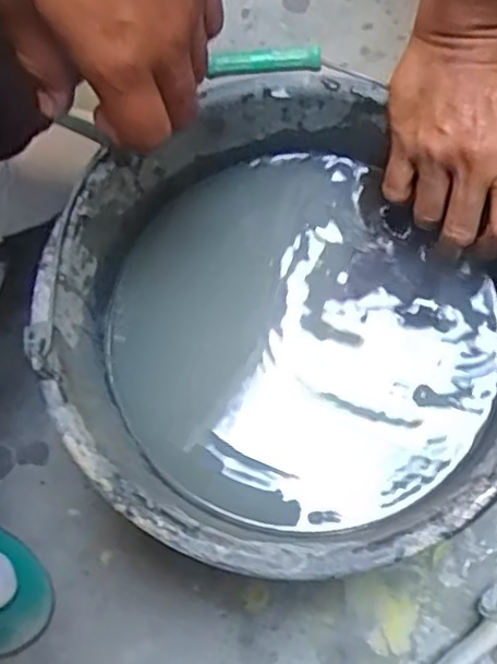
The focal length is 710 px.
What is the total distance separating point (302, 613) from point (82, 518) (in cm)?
20.0

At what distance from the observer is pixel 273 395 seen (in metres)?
0.591

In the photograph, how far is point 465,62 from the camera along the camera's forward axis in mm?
406

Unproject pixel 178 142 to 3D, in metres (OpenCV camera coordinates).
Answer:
(-0.045, -0.125, 0.480)

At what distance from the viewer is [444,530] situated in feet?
1.217

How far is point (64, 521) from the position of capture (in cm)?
60.6

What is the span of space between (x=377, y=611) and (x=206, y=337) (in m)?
0.266

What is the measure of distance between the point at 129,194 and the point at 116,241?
1.36 inches

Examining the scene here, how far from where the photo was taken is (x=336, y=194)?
0.507 metres

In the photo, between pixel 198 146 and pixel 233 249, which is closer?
pixel 198 146

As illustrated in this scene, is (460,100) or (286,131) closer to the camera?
(460,100)

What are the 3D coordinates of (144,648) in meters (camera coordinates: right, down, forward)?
(-0.083, 0.254, 0.565)

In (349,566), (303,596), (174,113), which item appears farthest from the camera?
(303,596)

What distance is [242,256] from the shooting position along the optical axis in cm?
57.0

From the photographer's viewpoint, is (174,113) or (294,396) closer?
(174,113)

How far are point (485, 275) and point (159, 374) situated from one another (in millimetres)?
281

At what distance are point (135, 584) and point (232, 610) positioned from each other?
83 mm

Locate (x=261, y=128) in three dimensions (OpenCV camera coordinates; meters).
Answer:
(0.009, -0.137, 0.485)

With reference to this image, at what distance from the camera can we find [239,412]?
1.960 feet

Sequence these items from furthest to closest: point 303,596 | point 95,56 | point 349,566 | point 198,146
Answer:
point 303,596 → point 198,146 → point 349,566 → point 95,56

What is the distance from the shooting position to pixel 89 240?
46.3 centimetres

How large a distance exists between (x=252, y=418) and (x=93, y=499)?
0.150 m

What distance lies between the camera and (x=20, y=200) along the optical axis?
25.34 inches
